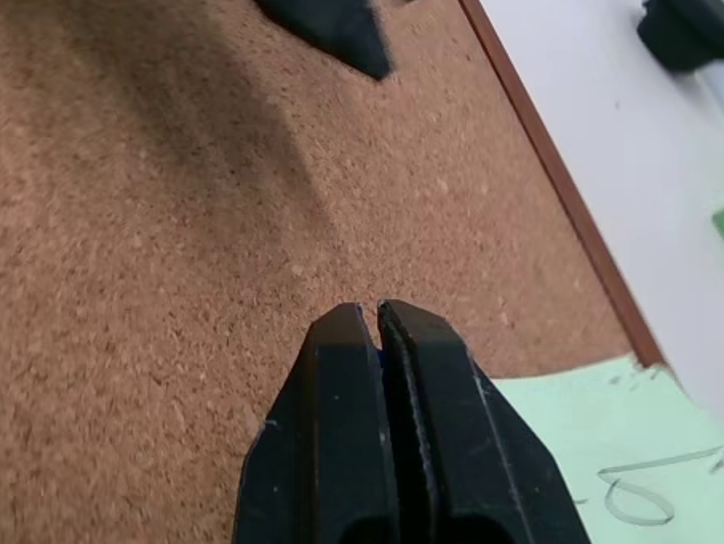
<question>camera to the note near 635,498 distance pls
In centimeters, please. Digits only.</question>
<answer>20.9</answer>
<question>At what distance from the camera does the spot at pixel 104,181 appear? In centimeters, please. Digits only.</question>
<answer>14.4</answer>
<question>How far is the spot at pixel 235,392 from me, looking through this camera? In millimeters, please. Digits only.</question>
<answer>141</answer>
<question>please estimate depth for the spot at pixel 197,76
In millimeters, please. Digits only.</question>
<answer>181</answer>
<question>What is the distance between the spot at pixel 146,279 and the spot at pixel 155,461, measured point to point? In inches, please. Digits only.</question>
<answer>1.6</answer>
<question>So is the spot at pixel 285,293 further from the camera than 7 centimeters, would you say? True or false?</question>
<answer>true</answer>
